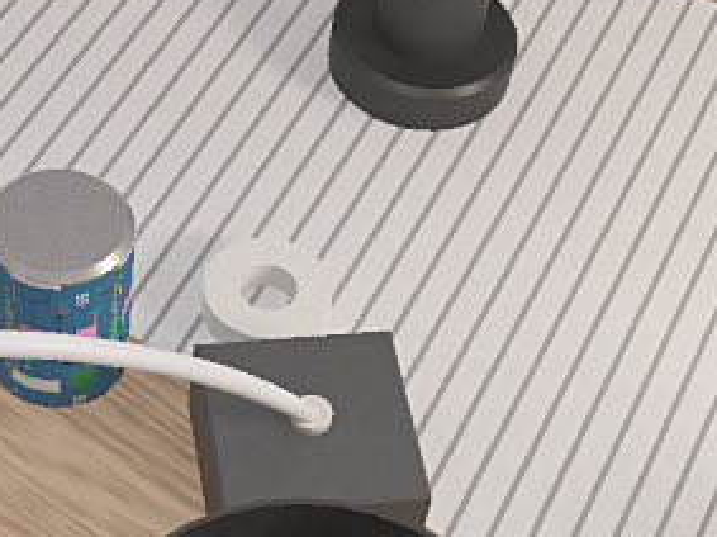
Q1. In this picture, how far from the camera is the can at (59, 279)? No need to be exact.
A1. 94cm

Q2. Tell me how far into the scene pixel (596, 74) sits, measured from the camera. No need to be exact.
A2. 124cm

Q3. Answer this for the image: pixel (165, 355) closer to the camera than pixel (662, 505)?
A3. yes

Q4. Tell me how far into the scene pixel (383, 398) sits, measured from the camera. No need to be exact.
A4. 99cm

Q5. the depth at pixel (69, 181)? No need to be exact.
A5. 98cm

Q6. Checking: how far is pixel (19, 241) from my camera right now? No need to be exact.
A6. 95cm

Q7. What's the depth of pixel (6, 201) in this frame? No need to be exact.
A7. 97cm

